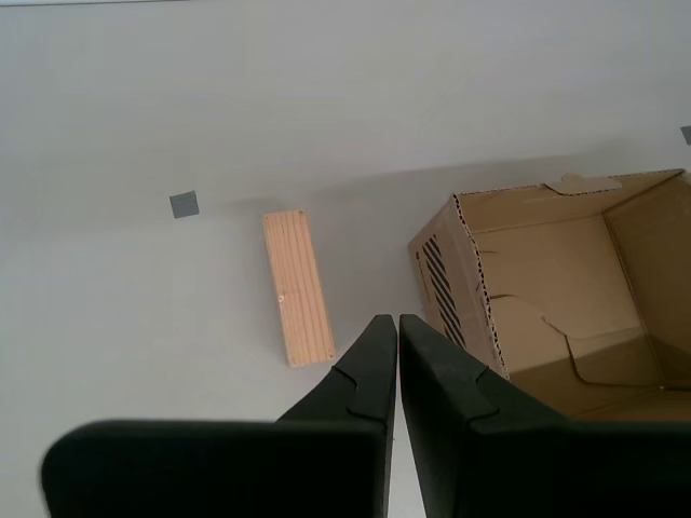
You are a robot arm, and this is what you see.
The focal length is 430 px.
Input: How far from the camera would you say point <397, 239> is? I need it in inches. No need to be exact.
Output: around 16 inches
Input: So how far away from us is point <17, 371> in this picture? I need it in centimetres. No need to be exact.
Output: around 33 centimetres
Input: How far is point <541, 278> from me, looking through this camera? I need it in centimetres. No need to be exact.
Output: around 43 centimetres
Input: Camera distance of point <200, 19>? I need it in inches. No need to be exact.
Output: around 18 inches
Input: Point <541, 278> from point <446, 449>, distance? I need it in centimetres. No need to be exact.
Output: around 40 centimetres
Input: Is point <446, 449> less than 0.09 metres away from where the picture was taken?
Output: yep
